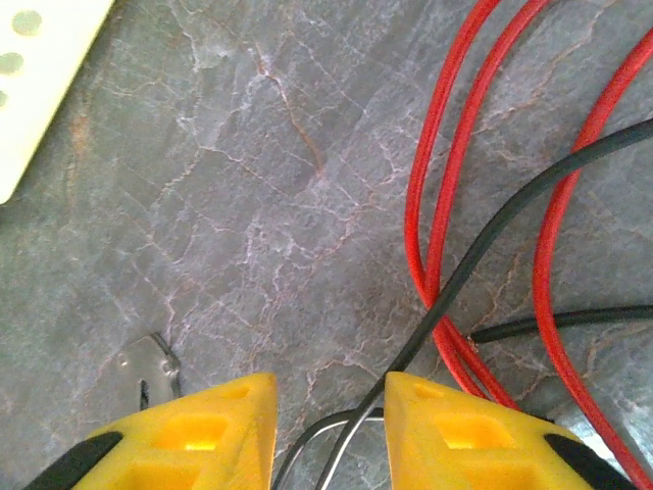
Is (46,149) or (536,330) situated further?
(46,149)

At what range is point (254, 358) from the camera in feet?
0.43

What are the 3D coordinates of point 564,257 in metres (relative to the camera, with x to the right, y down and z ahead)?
(0.052, 0.004, 0.088)

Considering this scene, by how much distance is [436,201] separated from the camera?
9.8 centimetres

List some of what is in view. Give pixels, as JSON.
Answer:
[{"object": "black cable", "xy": [490, 240]}]

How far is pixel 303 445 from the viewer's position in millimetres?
127

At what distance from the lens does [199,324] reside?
13.8 cm

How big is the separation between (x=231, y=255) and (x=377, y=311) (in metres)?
0.05

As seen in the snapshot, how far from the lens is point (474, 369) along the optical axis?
98mm

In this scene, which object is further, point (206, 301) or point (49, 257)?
point (49, 257)

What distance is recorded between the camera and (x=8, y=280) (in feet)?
0.61

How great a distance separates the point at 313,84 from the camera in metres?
0.11

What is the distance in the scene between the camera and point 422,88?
0.09 m

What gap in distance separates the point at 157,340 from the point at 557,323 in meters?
0.13

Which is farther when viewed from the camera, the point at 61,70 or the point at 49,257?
the point at 49,257

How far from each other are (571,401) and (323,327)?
0.212 feet

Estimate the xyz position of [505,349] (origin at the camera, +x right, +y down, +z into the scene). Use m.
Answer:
(0.043, 0.026, 0.096)

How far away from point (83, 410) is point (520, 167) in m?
0.20
